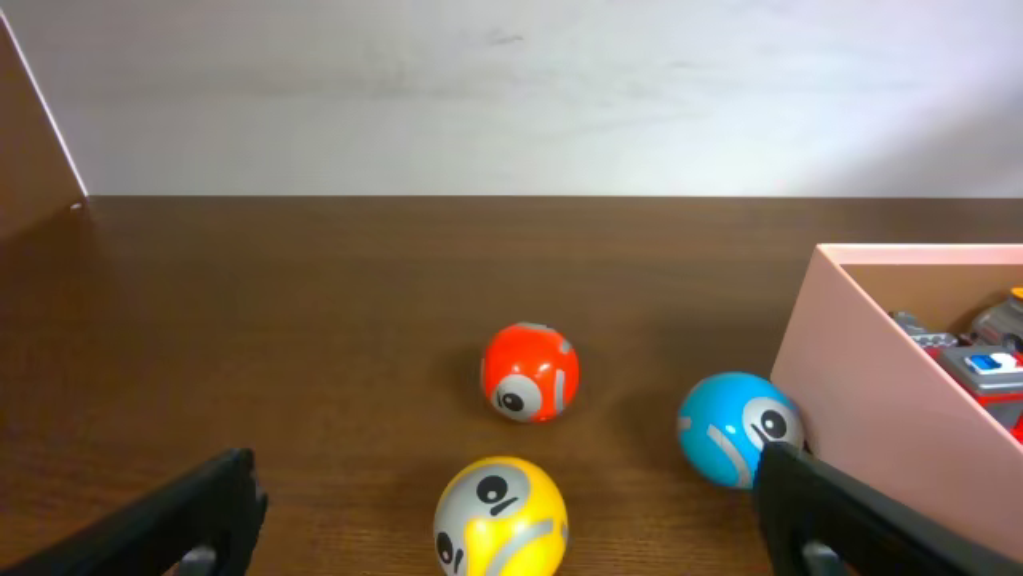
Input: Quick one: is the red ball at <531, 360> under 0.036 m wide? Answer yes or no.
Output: no
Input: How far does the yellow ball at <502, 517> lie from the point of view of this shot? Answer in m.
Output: 0.202 m
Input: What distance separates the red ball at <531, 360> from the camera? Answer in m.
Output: 0.290 m
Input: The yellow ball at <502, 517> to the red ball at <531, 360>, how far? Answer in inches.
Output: 4.0 in
